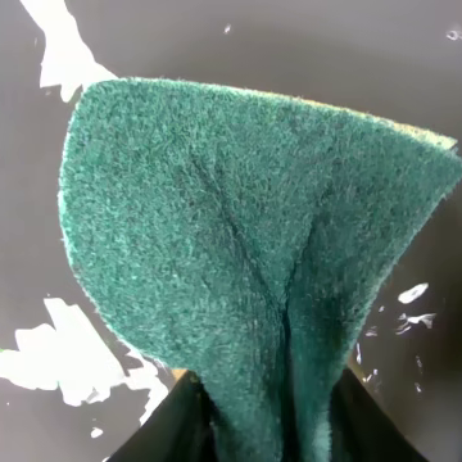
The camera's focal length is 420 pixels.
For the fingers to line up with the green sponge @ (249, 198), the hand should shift 0.3 cm left.
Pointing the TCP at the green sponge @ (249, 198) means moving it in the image up.
